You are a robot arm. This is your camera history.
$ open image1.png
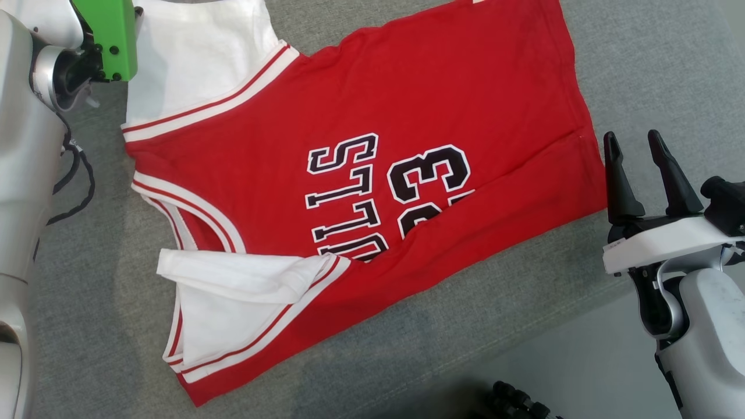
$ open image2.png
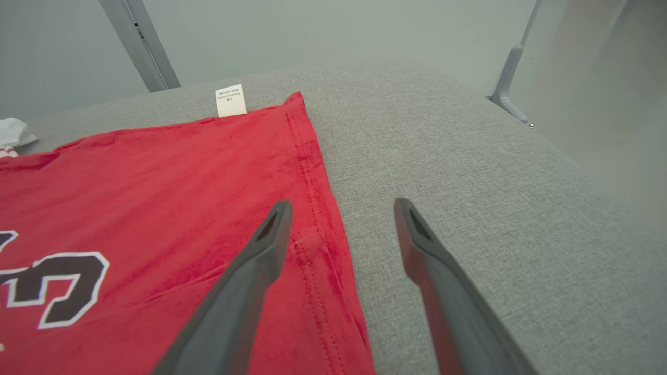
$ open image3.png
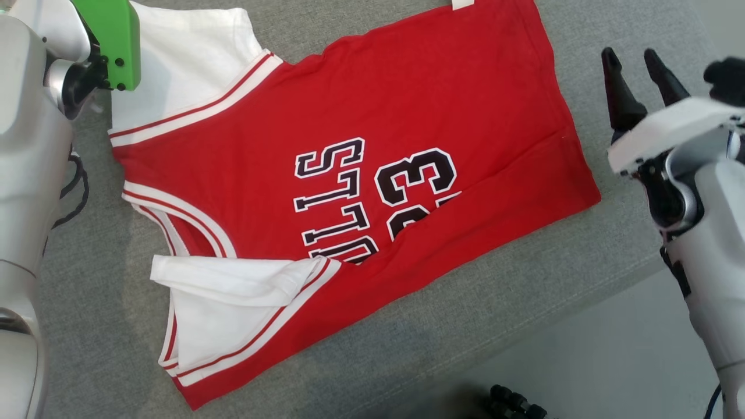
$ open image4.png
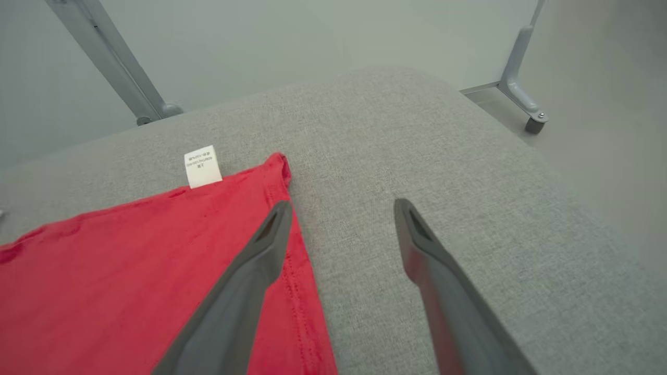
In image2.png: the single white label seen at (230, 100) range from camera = 9.7 in
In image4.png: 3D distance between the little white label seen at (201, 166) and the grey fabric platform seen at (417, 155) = 7.4 in
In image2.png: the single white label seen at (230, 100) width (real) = 1.1 in
